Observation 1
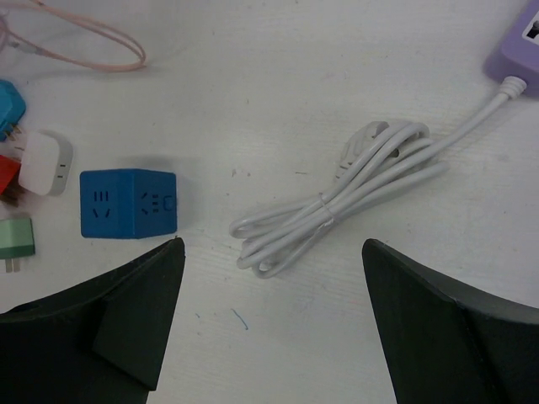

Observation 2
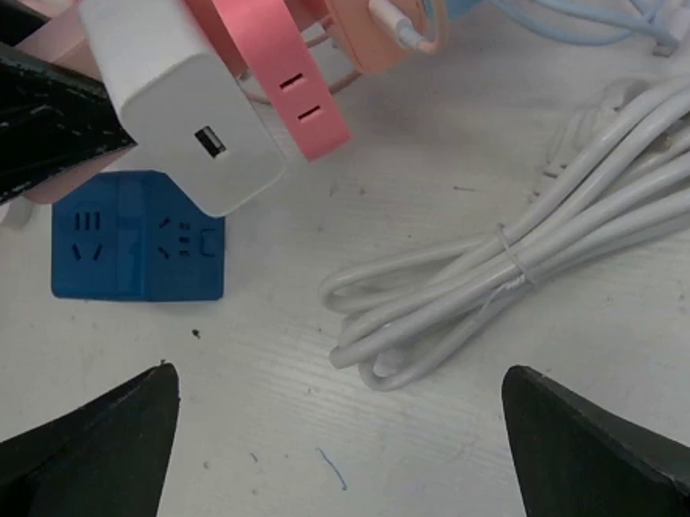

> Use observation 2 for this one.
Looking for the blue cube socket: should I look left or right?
left
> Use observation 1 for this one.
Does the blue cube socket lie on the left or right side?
left
